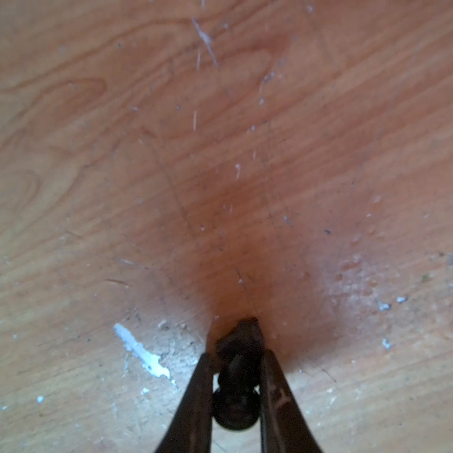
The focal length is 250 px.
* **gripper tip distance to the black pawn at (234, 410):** 0.013 metres.
